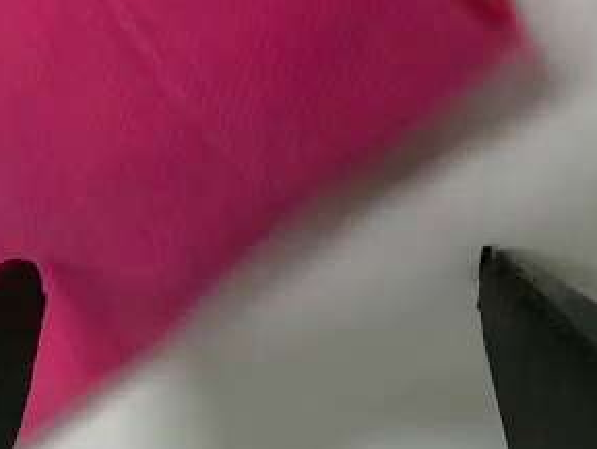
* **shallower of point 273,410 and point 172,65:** point 172,65
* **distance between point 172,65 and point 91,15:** 19 millimetres
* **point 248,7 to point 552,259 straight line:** 71 millimetres
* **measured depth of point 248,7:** 143 millimetres
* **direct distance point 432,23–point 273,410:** 90 millimetres
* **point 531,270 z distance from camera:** 134 millimetres
